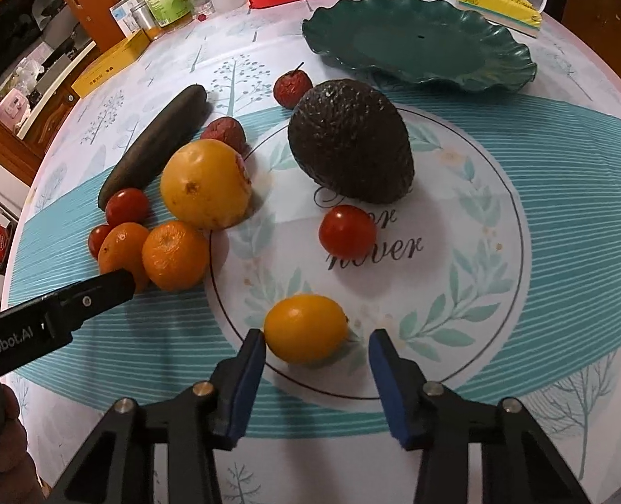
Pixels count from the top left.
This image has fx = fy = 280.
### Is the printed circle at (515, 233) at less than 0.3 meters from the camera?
Yes

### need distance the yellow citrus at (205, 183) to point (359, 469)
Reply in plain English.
The distance from the yellow citrus at (205, 183) to point (359, 469) is 0.162 meters.

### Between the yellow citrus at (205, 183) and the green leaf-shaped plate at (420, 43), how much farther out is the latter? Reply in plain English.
The green leaf-shaped plate at (420, 43) is farther from the camera than the yellow citrus at (205, 183) by 0.073 meters.

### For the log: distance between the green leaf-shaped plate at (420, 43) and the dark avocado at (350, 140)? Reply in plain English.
Between the green leaf-shaped plate at (420, 43) and the dark avocado at (350, 140), the distance is 0.204 meters.

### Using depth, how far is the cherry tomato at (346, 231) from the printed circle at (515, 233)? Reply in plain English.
distance from the cherry tomato at (346, 231) to the printed circle at (515, 233) is roughly 0.104 meters

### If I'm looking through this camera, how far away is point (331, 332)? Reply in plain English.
Point (331, 332) lies at roughly 0.110 meters from the camera.

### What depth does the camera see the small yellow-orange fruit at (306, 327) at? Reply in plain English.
The z-distance from the camera to the small yellow-orange fruit at (306, 327) is 0.108 meters.

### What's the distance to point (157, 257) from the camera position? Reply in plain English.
Looking through the camera, point (157, 257) is about 0.129 meters away.

